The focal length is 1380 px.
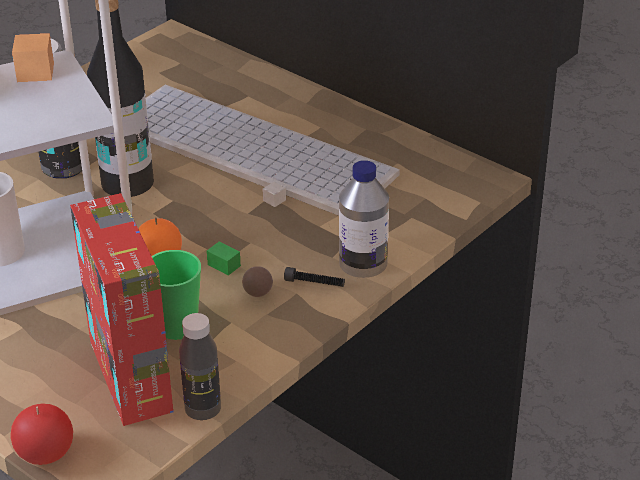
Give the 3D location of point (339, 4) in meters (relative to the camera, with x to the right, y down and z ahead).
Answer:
(0.030, -0.357, 2.092)

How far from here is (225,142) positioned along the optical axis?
2050 mm

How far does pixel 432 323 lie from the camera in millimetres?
2309

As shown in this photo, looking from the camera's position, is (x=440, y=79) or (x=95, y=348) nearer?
(x=95, y=348)

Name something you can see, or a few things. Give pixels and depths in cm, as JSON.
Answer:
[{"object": "block", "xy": [223, 258], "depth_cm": 181.9}, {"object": "bottle", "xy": [129, 112], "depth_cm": 189.0}]

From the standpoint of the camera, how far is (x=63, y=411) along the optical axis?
1.564 m

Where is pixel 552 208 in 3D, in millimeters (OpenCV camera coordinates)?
(551, -75, 3269)

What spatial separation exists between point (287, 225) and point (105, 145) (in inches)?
10.92

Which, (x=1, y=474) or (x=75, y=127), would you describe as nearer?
(x=75, y=127)

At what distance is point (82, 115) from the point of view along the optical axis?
1700 mm

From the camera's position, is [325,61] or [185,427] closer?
[185,427]

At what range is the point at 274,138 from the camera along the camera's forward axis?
2057 mm

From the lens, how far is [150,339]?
1.549 meters

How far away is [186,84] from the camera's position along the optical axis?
87.17 inches

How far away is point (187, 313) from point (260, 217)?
27.0 centimetres

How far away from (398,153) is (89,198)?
1.508 feet

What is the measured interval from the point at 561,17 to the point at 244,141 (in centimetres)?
50.5

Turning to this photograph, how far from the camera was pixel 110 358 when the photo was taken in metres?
1.576
